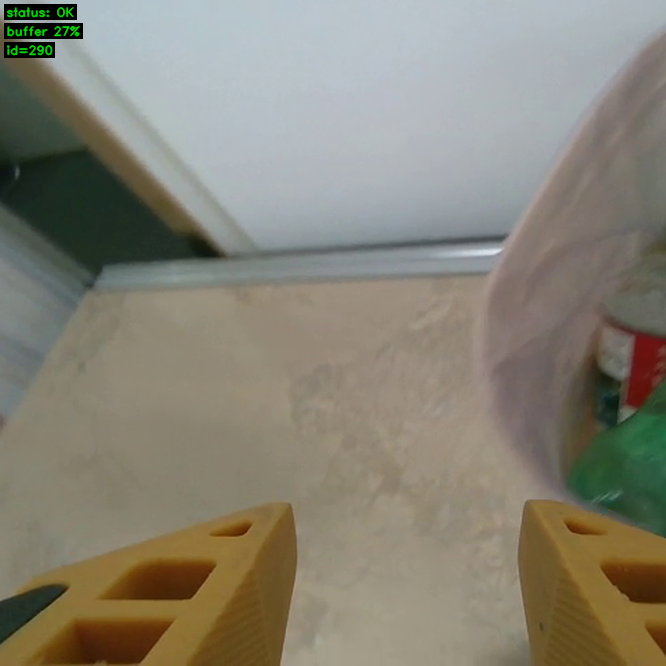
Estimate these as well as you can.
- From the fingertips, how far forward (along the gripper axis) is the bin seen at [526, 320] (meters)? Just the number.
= 0.122
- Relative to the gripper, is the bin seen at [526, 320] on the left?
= No
